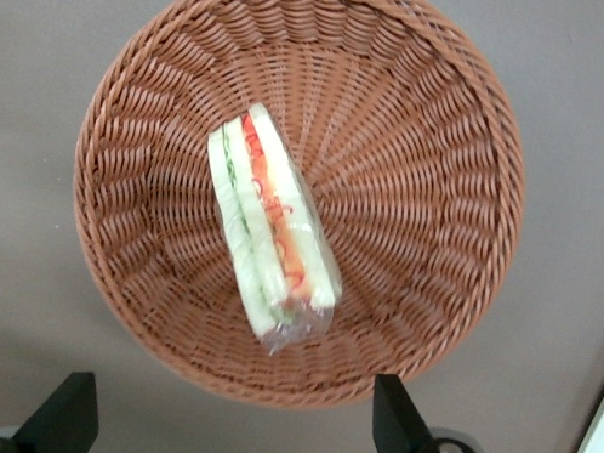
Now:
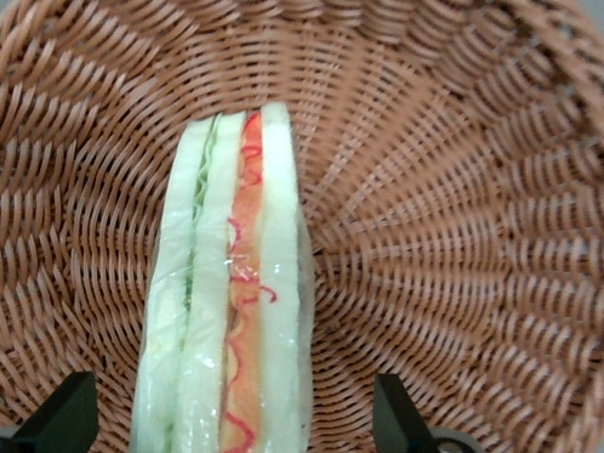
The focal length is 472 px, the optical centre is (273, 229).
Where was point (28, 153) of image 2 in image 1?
[121, 188]
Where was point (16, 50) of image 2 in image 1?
[101, 130]
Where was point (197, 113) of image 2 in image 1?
[210, 127]
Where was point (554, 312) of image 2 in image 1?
[469, 167]
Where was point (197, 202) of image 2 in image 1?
[231, 177]
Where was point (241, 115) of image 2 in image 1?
[238, 119]
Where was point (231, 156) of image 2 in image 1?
[241, 144]
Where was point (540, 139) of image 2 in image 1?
[419, 67]
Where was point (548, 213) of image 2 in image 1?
[443, 108]
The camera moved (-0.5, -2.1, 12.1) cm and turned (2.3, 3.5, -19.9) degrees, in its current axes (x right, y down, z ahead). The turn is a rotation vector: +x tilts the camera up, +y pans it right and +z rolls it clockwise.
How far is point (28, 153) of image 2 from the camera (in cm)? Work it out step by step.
In image 1: (121, 188)
Lens distortion: small
Corrected for the turn = (121, 188) rotated by (-2.3, -3.5, 19.9) degrees = (110, 151)
Shift in x = 110 − 28 = 82 px
Pixels from centre = 110 − 273 = -163 px
Depth = (focal length × move right − pixels from centre × move ahead) / shift = (472 × (-0.5) − (-163) × 12.1) / 82 = (-236 − (-1972.3)) / 82 = 1736.3 / 82 = 21.2 cm
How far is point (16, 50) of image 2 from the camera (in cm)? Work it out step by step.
In image 1: (101, 130)
Lens distortion: small
Corrected for the turn = (101, 130) rotated by (-2.3, -3.5, 19.9) degrees = (112, 89)
Shift in x = 112 − 16 = 96 px
Pixels from centre = 112 − 273 = -161 px
Depth = (focal length × move right − pixels from centre × move ahead) / shift = (472 × (-0.5) − (-161) × 12.1) / 96 = (-236 − (-1948.1)) / 96 = 1712.1 / 96 = 17.8 cm
